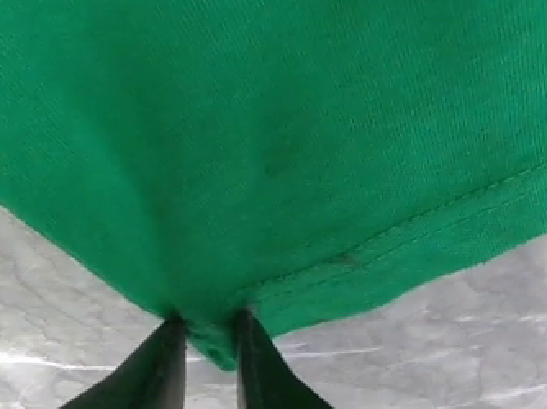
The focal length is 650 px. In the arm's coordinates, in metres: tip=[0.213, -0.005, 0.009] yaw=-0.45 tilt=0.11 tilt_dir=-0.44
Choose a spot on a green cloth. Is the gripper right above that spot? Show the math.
Green cloth: at (293, 89)
Going straight down, the gripper lands at: (208, 327)
Offset right in the image ≈ 0.016 m
Offset up in the image ≈ 0.063 m
Image right, in the arm's axes = (cos(yaw), sin(yaw)) = (cos(-0.45), sin(-0.45)) = (0.900, -0.435)
Image up, in the arm's axes = (-sin(yaw), cos(yaw)) = (0.435, 0.900)
Move = offset right · image right + offset up · image up = 0.016 · (0.900, -0.435) + 0.063 · (0.435, 0.900) = (0.042, 0.050) m
Target = tip + move = (0.213, -0.005) + (0.042, 0.050) = (0.255, 0.045) m
Distance to move = √(0.042² + 0.050²) = 0.065 m
Lined up (within 0.02 m)? 0.065 ≥ 0.02, so no
